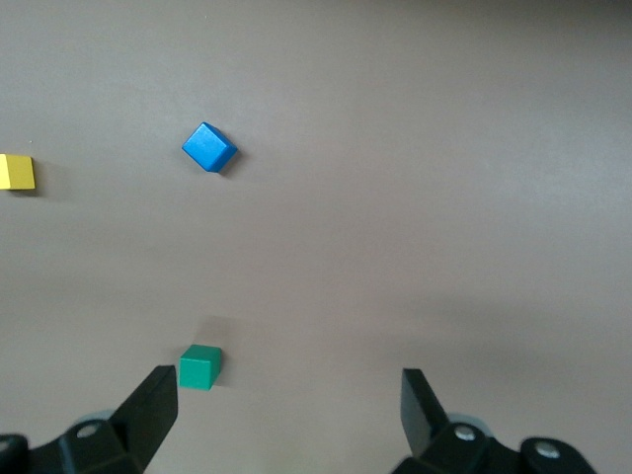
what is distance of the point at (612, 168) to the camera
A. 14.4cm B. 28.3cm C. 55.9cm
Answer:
C
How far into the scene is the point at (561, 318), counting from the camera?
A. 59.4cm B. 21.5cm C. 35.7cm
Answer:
A
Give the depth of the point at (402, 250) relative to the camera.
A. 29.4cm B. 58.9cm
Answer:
B
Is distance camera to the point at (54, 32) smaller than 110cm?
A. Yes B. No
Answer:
A
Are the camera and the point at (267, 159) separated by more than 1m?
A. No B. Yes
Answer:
A
